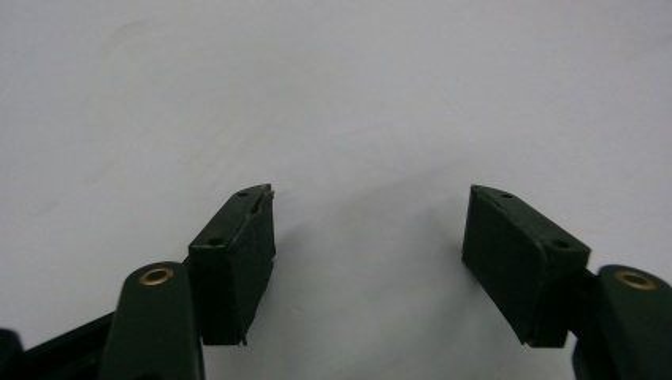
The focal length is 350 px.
Measured from the camera, the farther of the surface at (595, 170) and the surface at (541, 319) is the surface at (595, 170).
From the viewpoint of this photo, the surface at (579, 98) is 0.144 meters away.
Measured from the camera, the surface at (439, 231) is 0.116 meters away.
For the surface at (333, 325) versus the surface at (357, 170), the deeper object is the surface at (357, 170).
Looking through the camera, the surface at (309, 322) is about 0.103 meters away.
